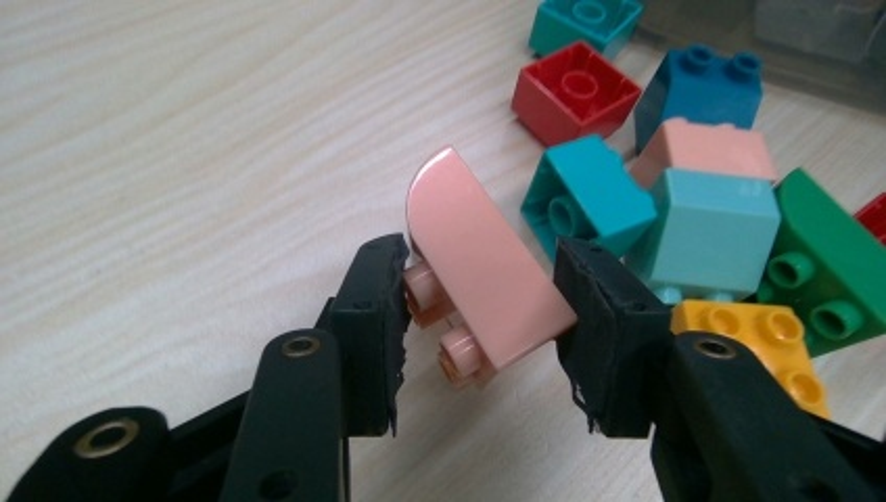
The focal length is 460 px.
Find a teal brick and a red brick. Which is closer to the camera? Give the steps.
Teal brick: at (586, 197), depth ≈ 12.5 cm
Red brick: at (575, 95), depth ≈ 15.8 cm
Comparison: 12.5 < 15.8
Closer to the camera: teal brick
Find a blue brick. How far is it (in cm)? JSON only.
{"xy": [698, 95], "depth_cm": 15.5}
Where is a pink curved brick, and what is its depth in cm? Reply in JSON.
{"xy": [475, 260], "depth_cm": 9.2}
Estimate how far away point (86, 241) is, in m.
0.145
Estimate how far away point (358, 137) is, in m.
0.171
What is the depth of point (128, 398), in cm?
12.4
